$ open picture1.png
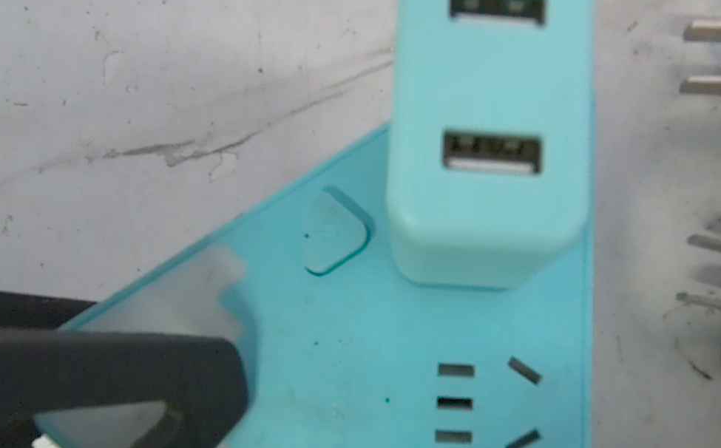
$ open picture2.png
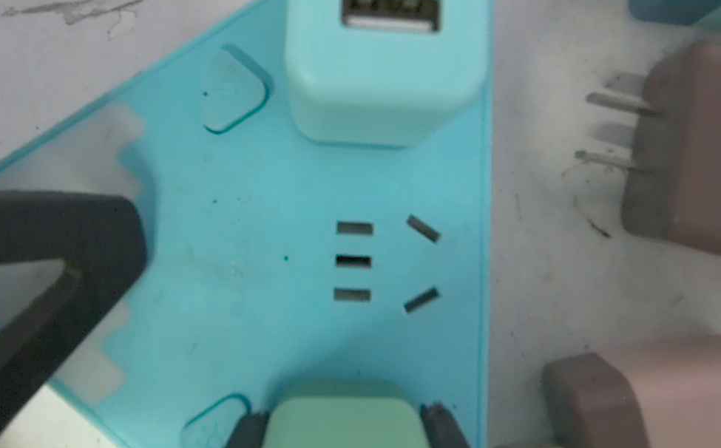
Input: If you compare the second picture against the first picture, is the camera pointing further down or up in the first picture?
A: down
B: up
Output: B: up
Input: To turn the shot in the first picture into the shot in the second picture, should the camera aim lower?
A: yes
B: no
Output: A: yes
